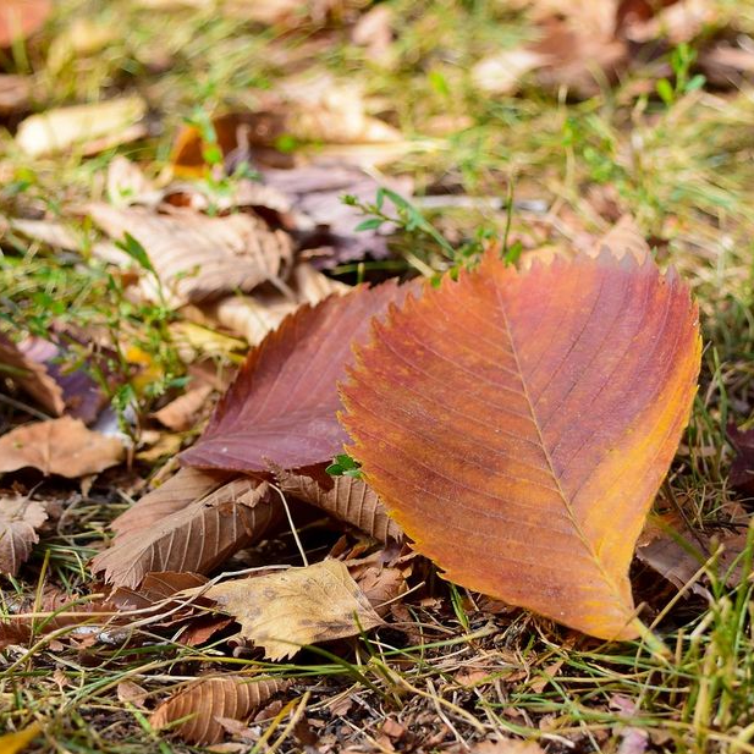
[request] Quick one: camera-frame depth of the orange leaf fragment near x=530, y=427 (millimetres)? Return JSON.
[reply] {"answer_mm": 304}
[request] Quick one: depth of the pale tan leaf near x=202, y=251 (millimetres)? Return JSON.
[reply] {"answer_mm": 404}
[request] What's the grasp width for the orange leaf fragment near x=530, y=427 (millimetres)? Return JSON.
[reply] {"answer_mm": 63}
